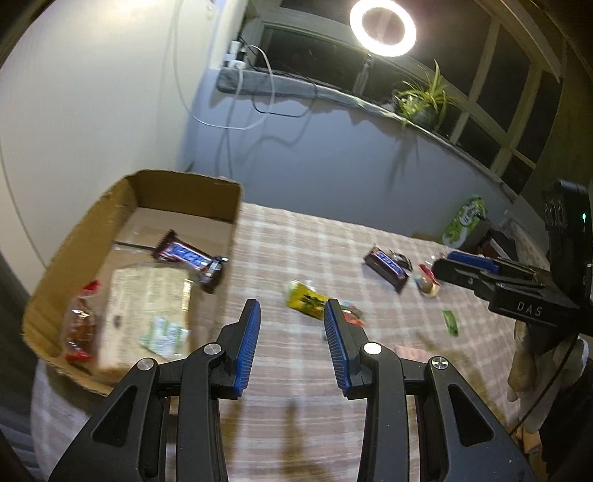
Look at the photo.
point (163, 396) observed depth ... 2.3 in
distance camera to point (406, 176) ... 30.7 in
excess range of point (423, 132) relative to point (168, 194) ... 15.1 in
farther from viewpoint point (358, 195) vs point (324, 429) ... point (358, 195)
